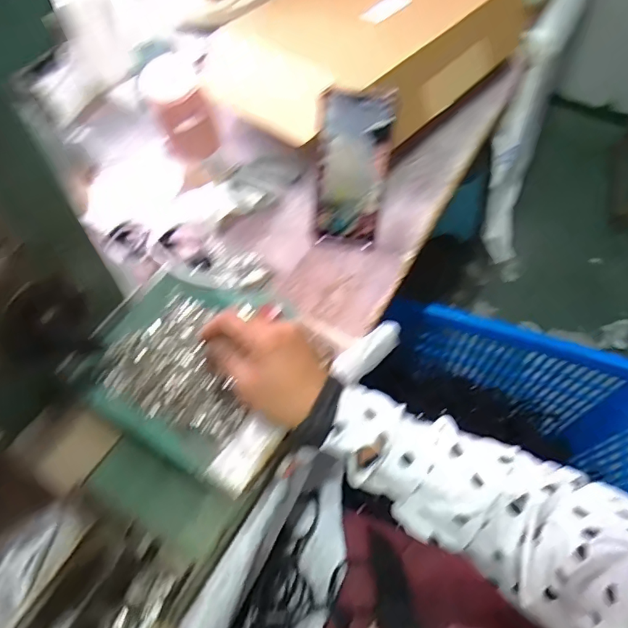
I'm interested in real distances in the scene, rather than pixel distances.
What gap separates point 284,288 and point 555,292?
1221 mm

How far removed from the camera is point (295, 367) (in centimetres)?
35.3

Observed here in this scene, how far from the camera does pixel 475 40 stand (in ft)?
2.182

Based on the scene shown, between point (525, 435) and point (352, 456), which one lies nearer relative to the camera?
point (352, 456)

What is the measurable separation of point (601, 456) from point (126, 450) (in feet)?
3.360

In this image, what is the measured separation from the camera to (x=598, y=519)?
29.1 centimetres

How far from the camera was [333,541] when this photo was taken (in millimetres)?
512

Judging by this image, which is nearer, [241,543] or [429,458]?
[429,458]

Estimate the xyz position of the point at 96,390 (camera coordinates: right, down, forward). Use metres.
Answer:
(-0.177, 0.062, 0.390)

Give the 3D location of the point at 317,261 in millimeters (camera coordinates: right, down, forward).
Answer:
(4, -61, 561)

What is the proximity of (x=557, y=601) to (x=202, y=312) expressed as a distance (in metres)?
0.345

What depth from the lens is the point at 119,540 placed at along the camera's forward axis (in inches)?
12.12

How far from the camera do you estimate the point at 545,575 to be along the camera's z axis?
0.301m

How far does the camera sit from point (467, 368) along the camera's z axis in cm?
105.5

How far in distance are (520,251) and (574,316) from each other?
0.259 meters

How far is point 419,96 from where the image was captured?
606mm

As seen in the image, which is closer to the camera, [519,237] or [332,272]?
[332,272]

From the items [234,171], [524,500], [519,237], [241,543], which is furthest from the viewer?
[519,237]

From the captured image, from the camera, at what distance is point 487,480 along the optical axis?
33.1cm

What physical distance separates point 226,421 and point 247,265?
0.191m

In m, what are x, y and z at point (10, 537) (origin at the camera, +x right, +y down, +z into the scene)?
(-0.146, 0.107, 0.230)

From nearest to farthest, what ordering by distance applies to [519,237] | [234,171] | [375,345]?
[375,345], [234,171], [519,237]

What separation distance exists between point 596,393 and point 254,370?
34.05 inches
